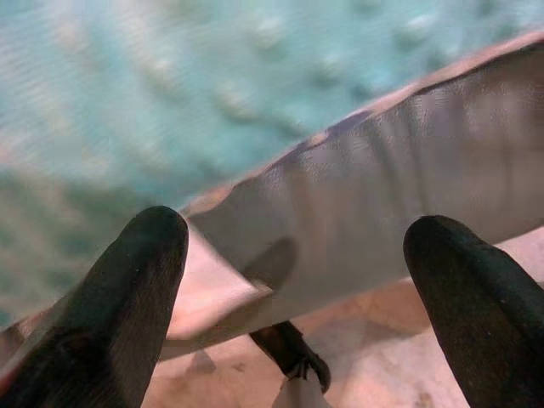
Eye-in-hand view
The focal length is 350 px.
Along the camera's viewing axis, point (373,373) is 63.2cm out.
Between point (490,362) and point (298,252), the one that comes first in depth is point (490,362).
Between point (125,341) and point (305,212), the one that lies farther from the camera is point (305,212).
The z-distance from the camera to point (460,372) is 7.6cm.
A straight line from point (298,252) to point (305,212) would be 2.6cm long.
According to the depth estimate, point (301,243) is 19.0cm from the camera.
